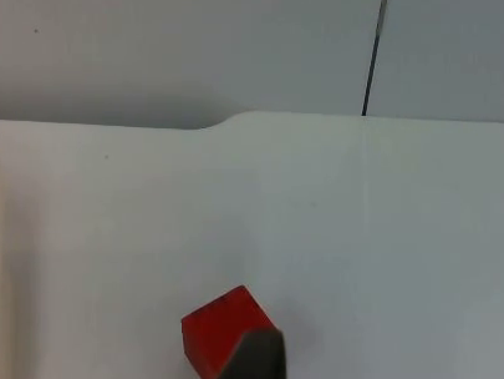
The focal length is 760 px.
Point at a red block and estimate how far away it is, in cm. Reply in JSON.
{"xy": [218, 328], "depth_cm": 50.9}
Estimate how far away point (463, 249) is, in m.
0.633
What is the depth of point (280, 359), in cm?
10.3
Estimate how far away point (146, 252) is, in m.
0.608
